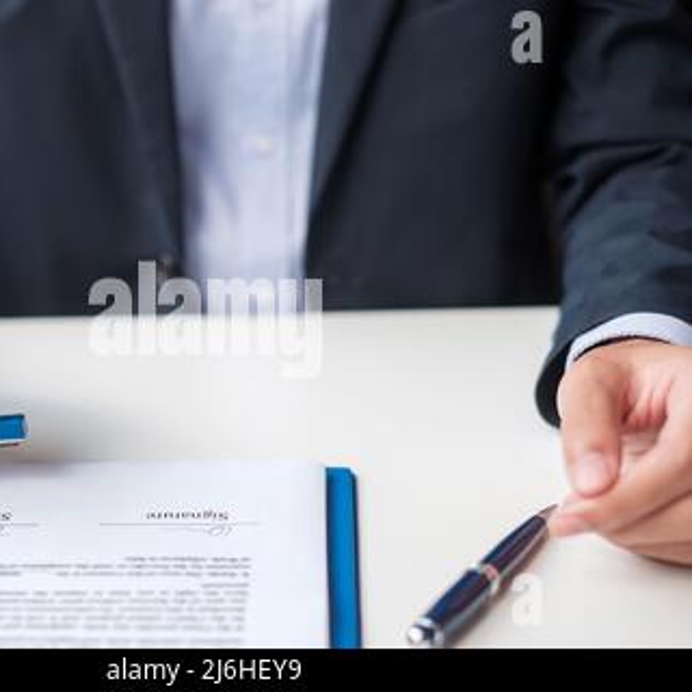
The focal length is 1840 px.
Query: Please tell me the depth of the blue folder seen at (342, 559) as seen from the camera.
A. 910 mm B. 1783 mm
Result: A
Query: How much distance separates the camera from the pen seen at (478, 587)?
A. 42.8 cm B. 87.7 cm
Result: B
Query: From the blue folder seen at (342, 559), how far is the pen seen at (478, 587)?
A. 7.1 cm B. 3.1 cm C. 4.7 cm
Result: A
